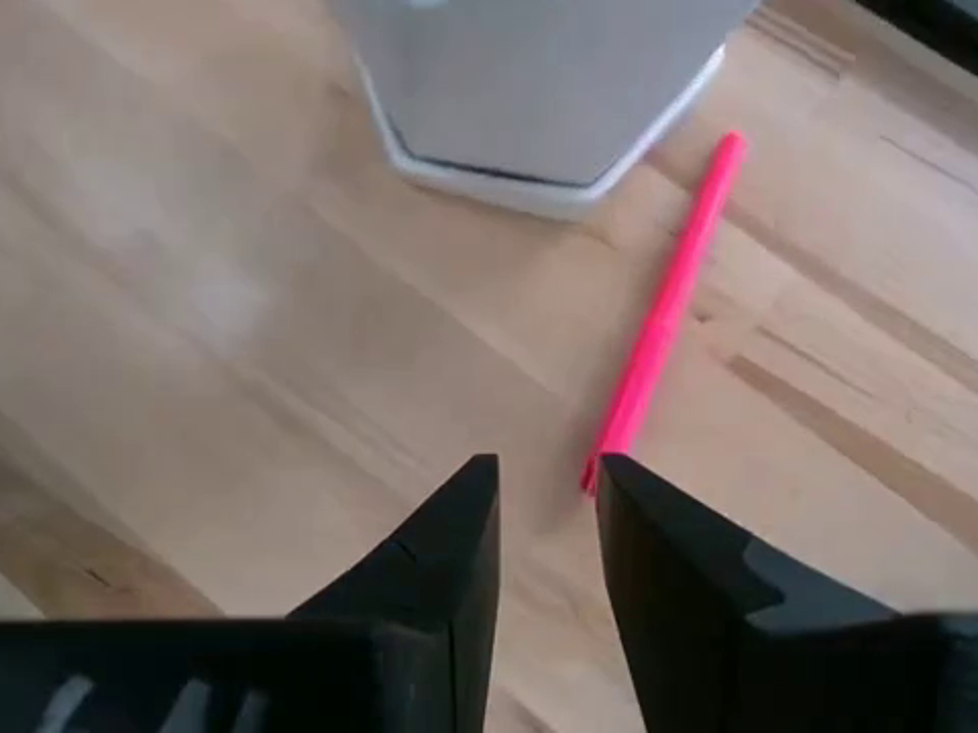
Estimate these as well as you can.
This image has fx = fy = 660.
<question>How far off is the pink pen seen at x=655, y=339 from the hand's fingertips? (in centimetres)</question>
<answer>13.4 centimetres</answer>
